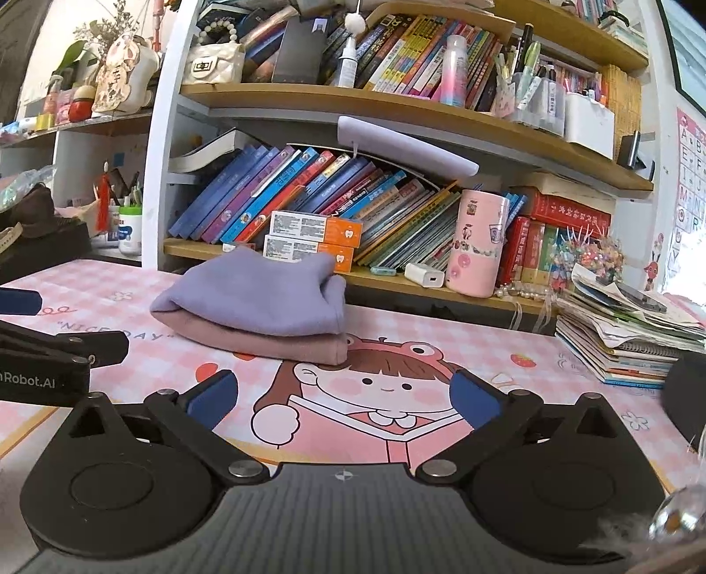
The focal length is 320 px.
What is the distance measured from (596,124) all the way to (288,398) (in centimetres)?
62.8

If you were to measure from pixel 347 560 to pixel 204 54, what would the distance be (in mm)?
651

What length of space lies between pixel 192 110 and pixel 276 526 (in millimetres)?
661

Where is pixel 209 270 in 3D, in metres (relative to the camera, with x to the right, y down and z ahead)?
(-0.148, -0.026, 0.352)

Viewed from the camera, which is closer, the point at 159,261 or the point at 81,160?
the point at 159,261

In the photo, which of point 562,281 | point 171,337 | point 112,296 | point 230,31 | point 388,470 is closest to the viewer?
point 388,470

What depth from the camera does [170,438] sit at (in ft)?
0.209

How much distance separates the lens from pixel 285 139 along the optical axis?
62.5cm

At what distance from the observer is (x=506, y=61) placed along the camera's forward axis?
42.4 cm

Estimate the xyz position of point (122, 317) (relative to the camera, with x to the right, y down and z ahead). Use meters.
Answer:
(-0.259, 0.028, 0.329)

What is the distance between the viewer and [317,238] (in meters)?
0.515

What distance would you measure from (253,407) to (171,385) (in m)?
0.072

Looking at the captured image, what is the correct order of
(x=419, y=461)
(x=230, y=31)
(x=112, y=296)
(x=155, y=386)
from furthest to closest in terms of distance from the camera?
(x=230, y=31)
(x=112, y=296)
(x=155, y=386)
(x=419, y=461)

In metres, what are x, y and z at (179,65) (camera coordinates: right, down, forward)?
(-0.279, -0.396, 0.419)

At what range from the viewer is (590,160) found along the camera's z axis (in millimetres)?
422

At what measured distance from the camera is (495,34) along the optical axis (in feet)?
1.401

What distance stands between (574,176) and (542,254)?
0.597 feet

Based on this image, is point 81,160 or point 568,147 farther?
point 81,160

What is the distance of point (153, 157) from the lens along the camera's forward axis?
0.466 metres

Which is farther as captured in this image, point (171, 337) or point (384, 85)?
point (384, 85)

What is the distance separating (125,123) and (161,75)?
22.5 centimetres

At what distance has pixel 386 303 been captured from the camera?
547mm

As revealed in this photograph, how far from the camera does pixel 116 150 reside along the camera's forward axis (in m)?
0.760
